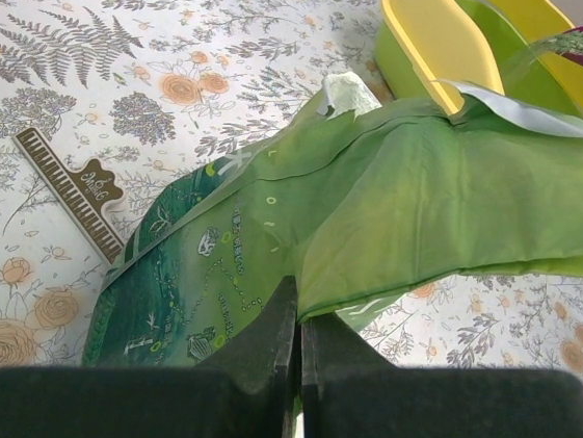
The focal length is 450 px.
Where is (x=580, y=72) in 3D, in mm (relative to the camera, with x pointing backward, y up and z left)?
(-602, 203, -400)

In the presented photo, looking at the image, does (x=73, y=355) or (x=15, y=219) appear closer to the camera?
(x=73, y=355)

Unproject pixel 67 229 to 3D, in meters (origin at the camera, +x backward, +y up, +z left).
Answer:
(-0.348, -0.008, 0.172)

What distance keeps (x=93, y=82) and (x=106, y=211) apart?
14.2 cm

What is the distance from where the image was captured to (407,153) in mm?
128

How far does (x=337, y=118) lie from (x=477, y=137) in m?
0.058

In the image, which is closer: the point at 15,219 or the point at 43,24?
the point at 15,219

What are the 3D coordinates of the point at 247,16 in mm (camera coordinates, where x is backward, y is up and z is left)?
(-572, 257, 55)

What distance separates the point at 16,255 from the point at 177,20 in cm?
32.4

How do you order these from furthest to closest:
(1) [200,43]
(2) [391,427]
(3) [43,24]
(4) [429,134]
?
(1) [200,43]
(3) [43,24]
(4) [429,134]
(2) [391,427]

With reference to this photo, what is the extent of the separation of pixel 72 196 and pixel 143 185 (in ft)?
0.194

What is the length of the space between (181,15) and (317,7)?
218 millimetres

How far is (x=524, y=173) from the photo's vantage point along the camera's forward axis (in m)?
0.114

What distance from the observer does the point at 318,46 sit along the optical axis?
0.601m

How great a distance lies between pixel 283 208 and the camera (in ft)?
0.534

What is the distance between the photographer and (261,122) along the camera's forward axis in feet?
1.598

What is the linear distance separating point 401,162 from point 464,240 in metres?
0.032

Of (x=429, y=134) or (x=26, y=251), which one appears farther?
(x=26, y=251)

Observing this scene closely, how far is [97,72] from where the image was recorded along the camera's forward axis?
0.435m

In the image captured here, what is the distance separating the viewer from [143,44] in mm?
477

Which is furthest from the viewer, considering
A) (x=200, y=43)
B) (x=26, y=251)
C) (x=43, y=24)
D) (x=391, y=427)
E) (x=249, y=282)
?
(x=200, y=43)

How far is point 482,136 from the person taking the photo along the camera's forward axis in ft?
0.422

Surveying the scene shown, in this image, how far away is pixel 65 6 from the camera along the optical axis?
460 millimetres
